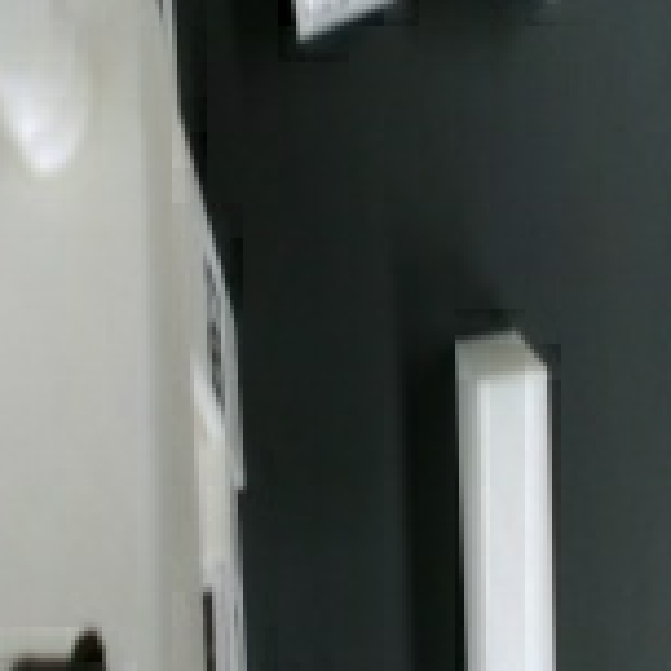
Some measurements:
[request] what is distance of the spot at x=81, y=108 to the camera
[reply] 12.1 centimetres.
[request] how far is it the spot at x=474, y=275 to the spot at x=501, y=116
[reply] 3.0 centimetres.
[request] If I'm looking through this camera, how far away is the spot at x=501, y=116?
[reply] 22.0 centimetres.
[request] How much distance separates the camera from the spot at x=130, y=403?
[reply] 11.4 centimetres.
